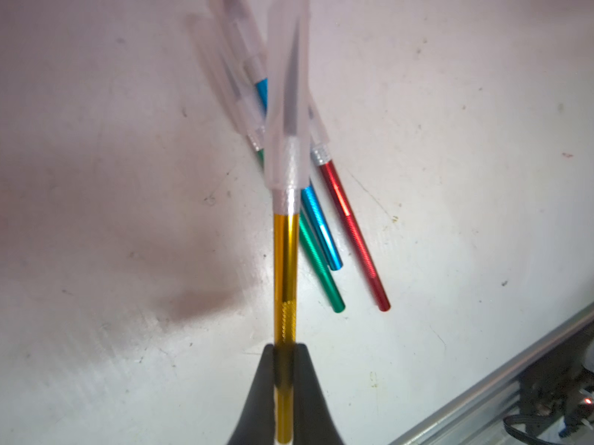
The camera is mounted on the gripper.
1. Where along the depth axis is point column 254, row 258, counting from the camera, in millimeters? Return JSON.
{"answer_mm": 123}
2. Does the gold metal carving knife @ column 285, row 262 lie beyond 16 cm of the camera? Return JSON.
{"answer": false}
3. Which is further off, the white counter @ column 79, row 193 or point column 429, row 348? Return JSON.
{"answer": "point column 429, row 348"}
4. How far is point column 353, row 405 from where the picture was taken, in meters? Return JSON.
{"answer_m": 0.168}
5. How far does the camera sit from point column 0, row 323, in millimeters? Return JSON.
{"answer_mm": 89}
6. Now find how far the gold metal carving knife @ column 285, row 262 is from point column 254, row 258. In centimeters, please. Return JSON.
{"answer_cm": 4.4}
